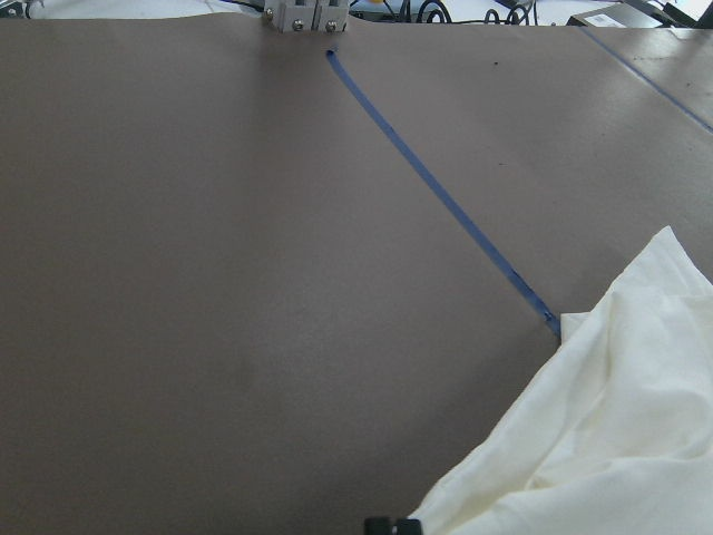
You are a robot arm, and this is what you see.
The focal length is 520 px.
- depth reading for pixel <494, 283>: 31 centimetres.
- front-most of pixel <355, 129>, pixel <397, 496>: Pixel <397, 496>.
- depth reading for pixel <706, 427>: 24 centimetres.
- distance camera to pixel <402, 124>: 40 centimetres.
